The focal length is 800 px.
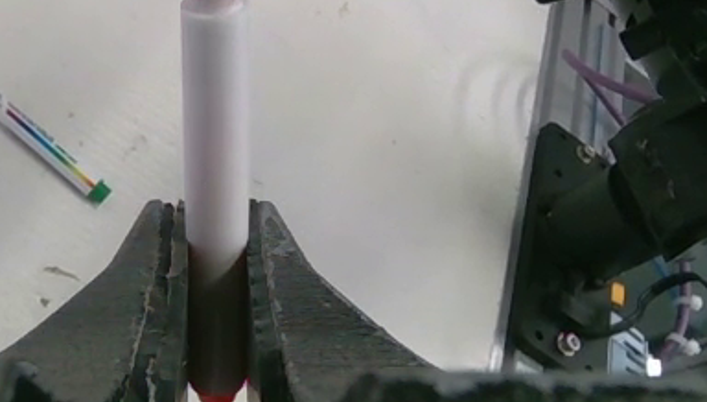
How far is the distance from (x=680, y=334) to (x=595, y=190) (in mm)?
132

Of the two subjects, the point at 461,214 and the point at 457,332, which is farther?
the point at 461,214

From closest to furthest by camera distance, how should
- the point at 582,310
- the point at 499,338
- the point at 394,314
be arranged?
1. the point at 394,314
2. the point at 499,338
3. the point at 582,310

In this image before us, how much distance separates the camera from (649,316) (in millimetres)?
590

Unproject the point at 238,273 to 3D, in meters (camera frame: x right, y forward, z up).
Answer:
(-0.017, 0.116, -0.010)

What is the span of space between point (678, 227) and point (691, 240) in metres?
0.02

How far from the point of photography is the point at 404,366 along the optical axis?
0.266ft

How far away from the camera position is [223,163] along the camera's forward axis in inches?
4.13

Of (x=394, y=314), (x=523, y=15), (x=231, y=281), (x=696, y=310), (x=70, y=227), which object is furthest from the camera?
(x=523, y=15)

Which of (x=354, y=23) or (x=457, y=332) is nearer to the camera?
(x=457, y=332)

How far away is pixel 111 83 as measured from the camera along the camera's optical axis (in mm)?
414

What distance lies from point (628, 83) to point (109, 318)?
710 mm

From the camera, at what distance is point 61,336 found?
8.4cm

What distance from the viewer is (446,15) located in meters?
0.62

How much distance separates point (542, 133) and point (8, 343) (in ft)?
1.35

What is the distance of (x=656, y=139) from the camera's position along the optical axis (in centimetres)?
48.2

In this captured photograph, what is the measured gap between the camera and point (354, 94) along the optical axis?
522 millimetres

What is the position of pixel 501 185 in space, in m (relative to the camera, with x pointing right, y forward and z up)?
(0.098, 0.567, 0.012)

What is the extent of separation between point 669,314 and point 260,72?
13.36 inches

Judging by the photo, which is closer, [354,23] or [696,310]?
[354,23]

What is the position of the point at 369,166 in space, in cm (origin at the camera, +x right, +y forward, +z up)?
(0.8, 50.0, 2.1)

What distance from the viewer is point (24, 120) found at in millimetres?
365

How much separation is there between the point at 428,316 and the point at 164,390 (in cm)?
39.7
